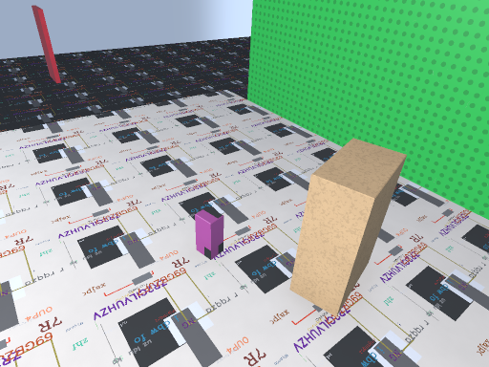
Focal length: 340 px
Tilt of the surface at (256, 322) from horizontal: 0°
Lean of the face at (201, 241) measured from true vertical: 0°
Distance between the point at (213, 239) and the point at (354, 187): 20.2 centimeters
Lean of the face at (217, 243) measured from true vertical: 0°
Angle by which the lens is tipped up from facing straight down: 57°
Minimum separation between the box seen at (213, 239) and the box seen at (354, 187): 10.6 centimeters
